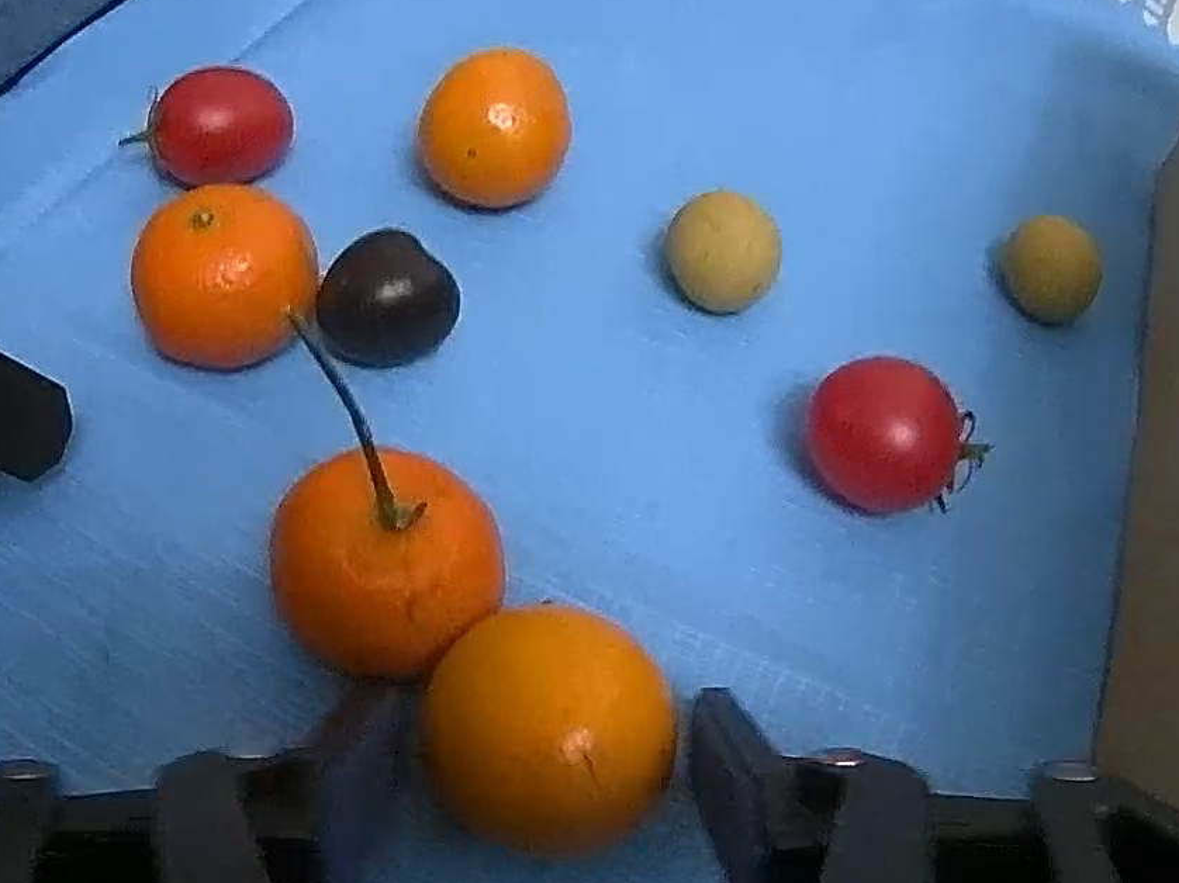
Input: Sweeping your eyes across this photo in one direction, from which side, right or left, should you start so that the small pale fruit at (725, 250) is seen before the dark fruit at (389, 301)?
1) left
2) right
Output: 2
Input: For the dark fruit at (389, 301) to come early in a sideways sweep across the picture, which side should the sweep start on, right or left?
1) right
2) left
Output: 2
